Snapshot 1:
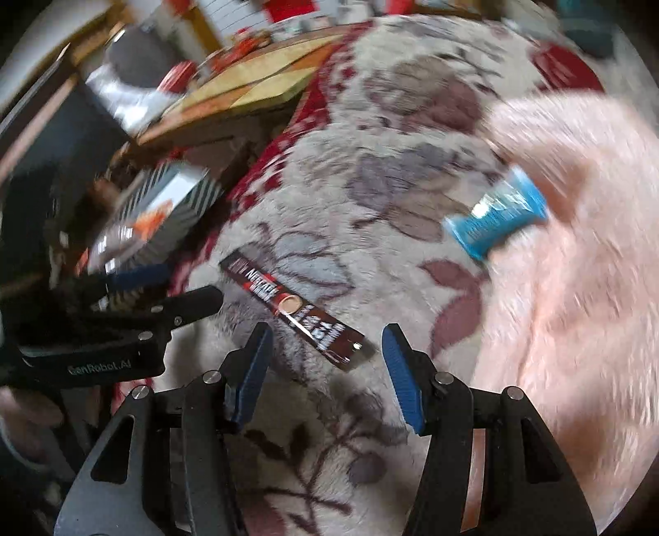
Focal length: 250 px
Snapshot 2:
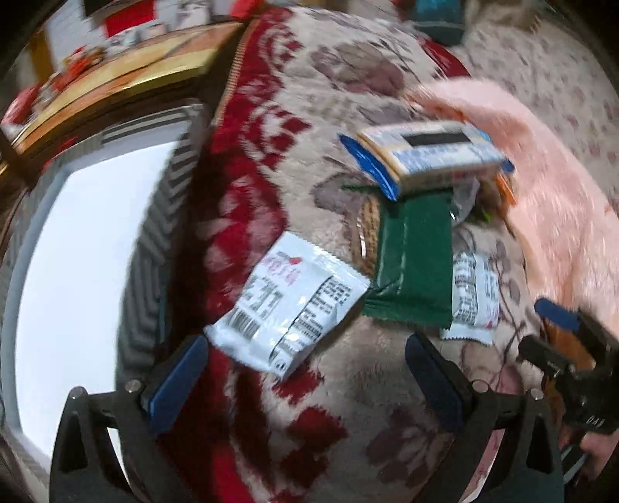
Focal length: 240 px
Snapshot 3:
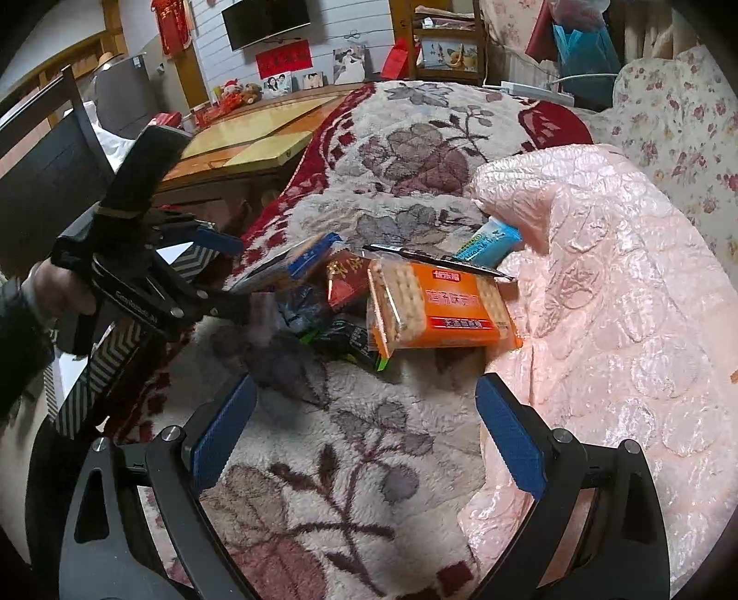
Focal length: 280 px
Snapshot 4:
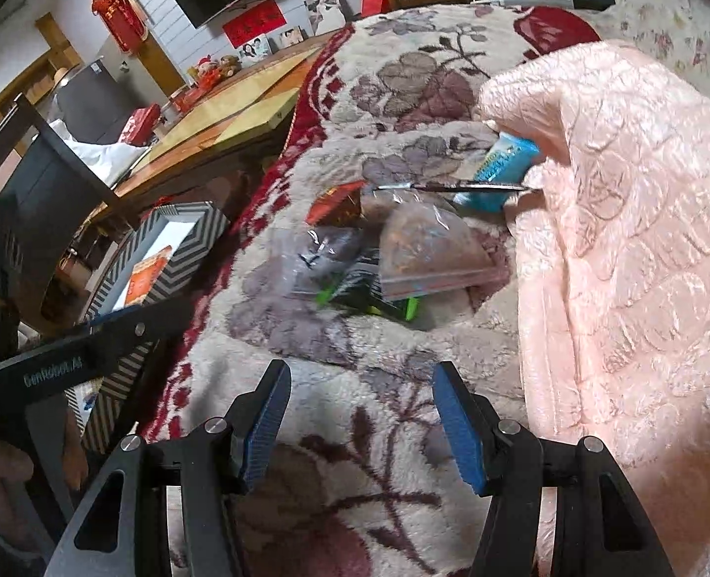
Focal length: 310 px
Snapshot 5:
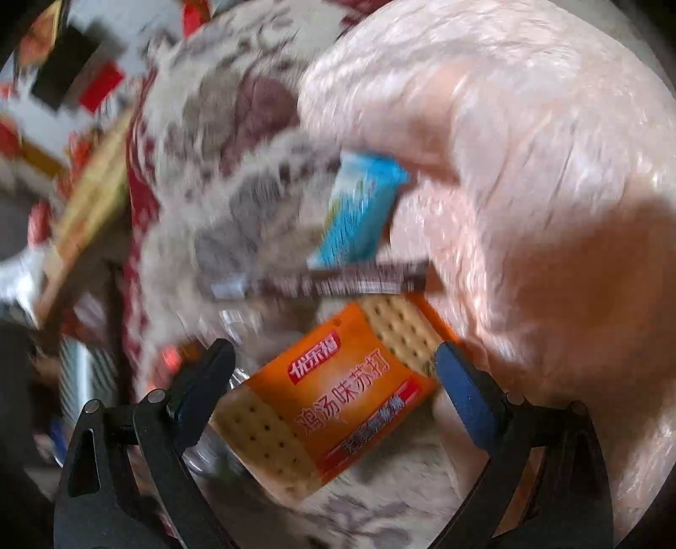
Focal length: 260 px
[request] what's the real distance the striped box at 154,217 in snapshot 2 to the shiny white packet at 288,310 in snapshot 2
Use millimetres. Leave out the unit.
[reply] 91
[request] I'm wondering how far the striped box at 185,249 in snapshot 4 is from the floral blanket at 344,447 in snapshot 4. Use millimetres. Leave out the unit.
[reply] 256
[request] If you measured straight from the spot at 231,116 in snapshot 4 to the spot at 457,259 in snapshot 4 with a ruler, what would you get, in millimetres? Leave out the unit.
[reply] 729
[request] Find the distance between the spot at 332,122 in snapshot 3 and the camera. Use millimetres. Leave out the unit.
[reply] 447
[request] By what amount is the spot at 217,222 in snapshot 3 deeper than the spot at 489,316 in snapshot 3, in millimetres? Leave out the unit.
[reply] 186
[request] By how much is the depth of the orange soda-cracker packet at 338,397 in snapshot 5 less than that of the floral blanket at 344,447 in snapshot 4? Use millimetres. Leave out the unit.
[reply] 68
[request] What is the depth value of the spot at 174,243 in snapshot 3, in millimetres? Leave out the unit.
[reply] 194
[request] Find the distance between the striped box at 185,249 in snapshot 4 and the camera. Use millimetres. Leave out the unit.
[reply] 292
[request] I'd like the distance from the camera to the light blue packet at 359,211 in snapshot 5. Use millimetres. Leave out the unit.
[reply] 139
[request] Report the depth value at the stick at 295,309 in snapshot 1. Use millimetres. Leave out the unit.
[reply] 175
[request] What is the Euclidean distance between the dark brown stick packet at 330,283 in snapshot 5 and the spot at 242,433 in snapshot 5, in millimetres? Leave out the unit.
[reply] 83
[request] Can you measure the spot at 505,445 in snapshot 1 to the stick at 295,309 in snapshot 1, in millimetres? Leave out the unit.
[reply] 151
